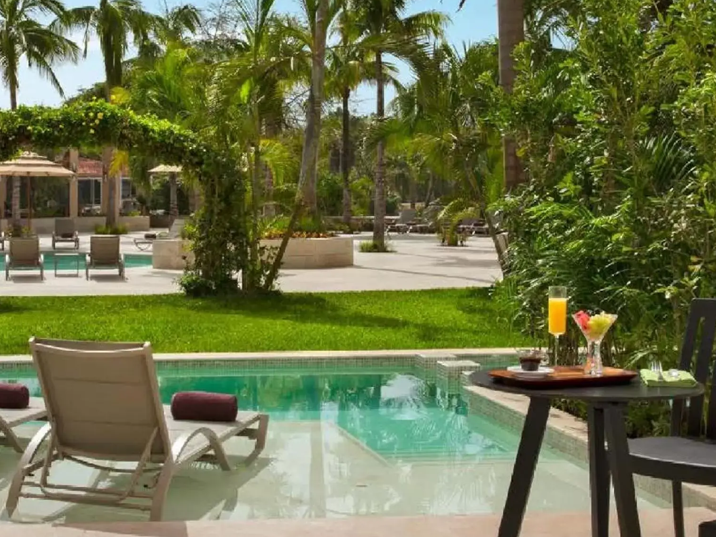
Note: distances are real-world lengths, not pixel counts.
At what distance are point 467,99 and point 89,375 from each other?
379 inches

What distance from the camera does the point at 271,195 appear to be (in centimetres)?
2532

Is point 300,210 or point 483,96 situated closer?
point 483,96

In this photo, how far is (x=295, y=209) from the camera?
1662 centimetres

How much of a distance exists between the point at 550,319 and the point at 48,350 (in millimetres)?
2531

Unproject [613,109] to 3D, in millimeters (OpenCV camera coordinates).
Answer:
(1420, -884, 6853)

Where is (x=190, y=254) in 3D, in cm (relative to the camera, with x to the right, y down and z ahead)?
(-281, -24, 2083)

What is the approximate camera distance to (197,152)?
1647cm

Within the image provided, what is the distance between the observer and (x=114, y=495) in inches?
218

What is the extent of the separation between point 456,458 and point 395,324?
20.0 ft

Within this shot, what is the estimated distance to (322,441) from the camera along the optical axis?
7745mm

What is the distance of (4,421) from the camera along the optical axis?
656 centimetres

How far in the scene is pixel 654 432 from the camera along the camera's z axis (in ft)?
22.0

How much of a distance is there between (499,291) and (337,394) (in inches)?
69.5

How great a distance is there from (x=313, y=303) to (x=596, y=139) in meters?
8.87

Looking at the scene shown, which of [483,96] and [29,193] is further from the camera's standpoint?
[29,193]

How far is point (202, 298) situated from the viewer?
645 inches

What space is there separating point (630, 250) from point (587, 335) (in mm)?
2865

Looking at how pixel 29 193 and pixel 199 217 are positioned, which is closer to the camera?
pixel 199 217

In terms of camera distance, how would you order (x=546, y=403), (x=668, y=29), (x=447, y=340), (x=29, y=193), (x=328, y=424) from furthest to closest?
1. (x=29, y=193)
2. (x=447, y=340)
3. (x=328, y=424)
4. (x=668, y=29)
5. (x=546, y=403)

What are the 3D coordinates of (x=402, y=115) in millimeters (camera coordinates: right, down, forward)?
(1187, -4050, 32667)

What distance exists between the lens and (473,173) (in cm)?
1650

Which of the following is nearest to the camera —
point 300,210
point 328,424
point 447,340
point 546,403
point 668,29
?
point 546,403
